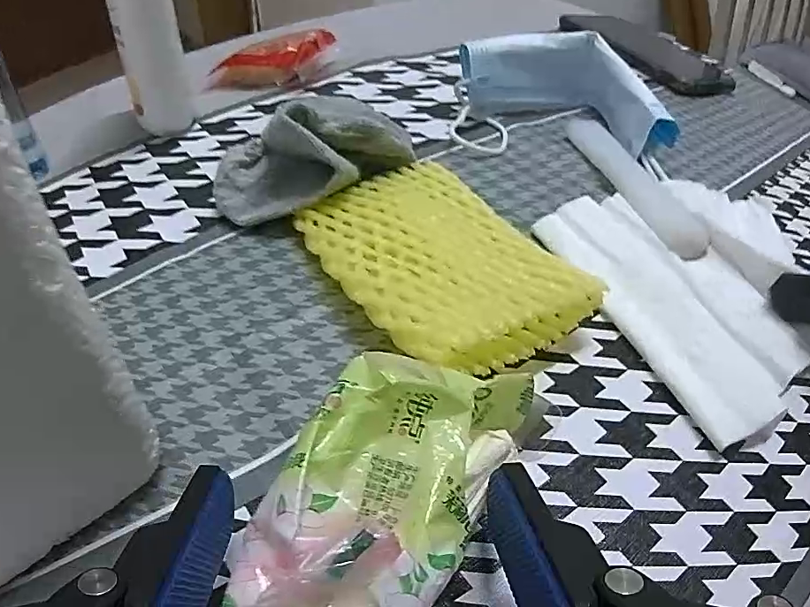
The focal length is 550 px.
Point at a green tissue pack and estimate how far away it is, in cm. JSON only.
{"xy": [380, 507], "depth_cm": 10.3}
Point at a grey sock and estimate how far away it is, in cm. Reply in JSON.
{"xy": [302, 156], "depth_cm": 20.8}
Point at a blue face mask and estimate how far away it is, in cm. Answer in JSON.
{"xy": [557, 79], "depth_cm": 27.5}
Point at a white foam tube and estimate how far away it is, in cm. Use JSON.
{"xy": [628, 178], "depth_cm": 21.9}
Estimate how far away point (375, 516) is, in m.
0.102
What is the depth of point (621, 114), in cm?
25.0
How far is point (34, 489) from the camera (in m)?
0.112
